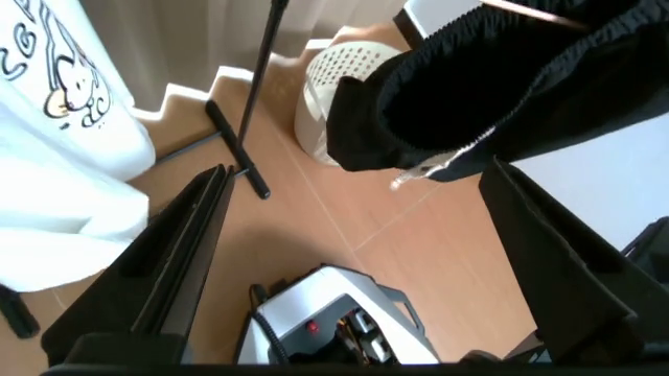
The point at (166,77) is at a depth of 1.1 meters.
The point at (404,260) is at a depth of 1.4 meters.
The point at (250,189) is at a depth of 1.2 meters.
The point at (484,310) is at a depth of 1.4 meters.
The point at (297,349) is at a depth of 0.9 meters.
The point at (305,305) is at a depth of 1.0 meters.
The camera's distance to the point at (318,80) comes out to 1.3 meters.
